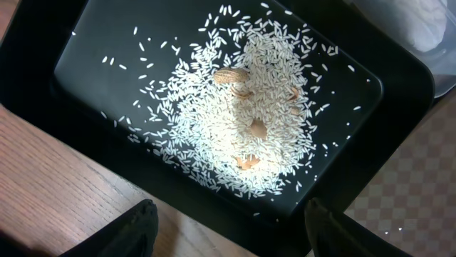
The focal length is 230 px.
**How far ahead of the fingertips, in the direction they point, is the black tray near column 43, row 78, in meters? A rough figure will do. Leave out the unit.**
0.12

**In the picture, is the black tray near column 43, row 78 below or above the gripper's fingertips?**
above

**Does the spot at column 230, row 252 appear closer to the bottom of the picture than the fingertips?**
yes

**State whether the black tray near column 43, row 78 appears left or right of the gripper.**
left

